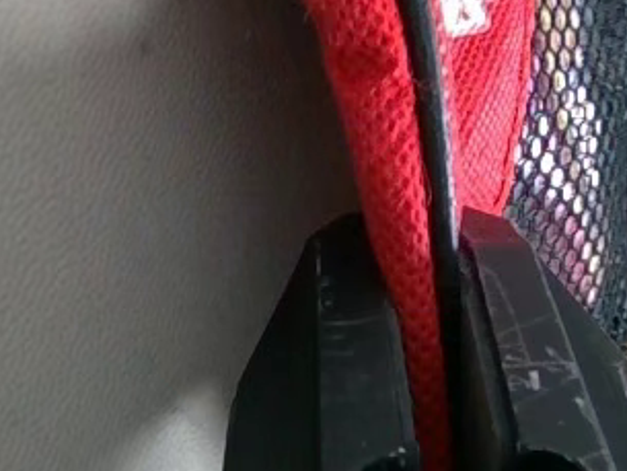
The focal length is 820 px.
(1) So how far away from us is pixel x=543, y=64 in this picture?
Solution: 14.2 cm
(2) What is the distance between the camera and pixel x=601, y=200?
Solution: 16.9 cm
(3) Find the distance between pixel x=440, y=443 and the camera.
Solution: 7.7 cm
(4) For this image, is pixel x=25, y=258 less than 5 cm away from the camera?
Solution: nope
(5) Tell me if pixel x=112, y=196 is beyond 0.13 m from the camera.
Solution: nope
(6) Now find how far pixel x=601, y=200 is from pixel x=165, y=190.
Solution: 10.8 cm
